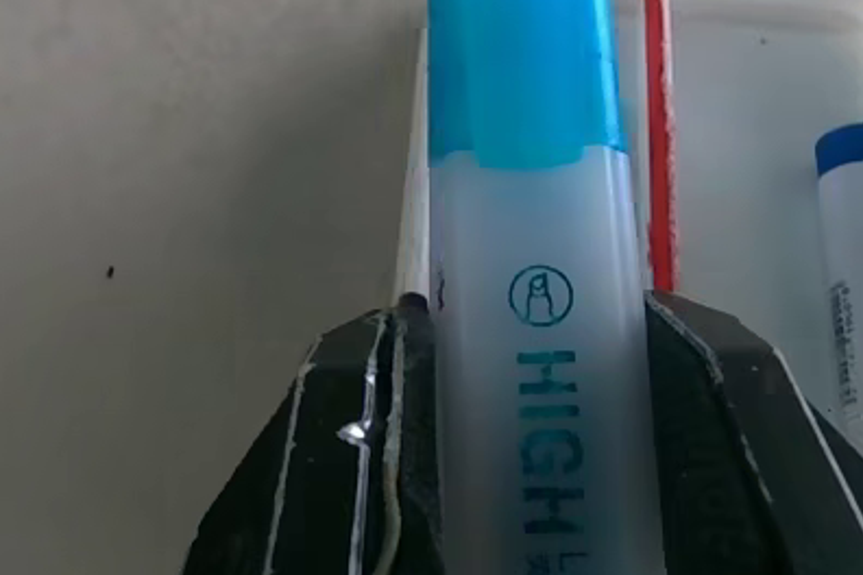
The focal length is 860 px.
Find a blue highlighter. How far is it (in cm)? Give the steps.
Pixel: (528, 258)
Edges: (436, 330), (642, 318)
Size in the image = sqrt((642 - 436)^2 + (330 - 318)^2) = 206 px
Physical size: about 2.1 cm
Distance from the camera = focal length * physical size / size in the image = 860 * 2.1 / 206 = 8.8 cm
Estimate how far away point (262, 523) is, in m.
0.06
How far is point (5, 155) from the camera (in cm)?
13.9
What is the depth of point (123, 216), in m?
0.14
